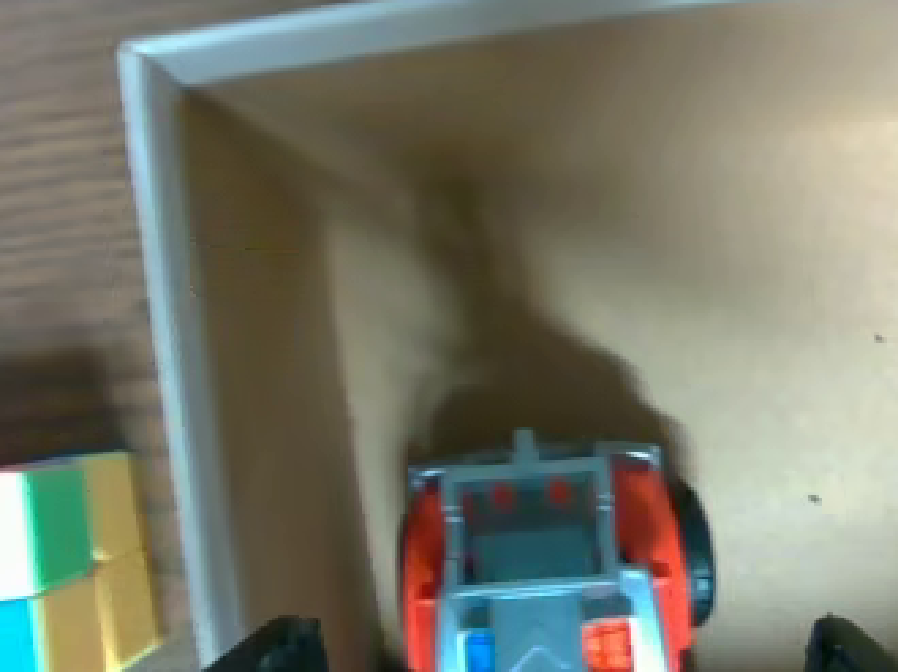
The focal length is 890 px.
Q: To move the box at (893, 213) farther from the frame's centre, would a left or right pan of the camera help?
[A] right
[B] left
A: [B] left
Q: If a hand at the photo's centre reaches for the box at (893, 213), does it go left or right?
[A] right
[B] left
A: [A] right
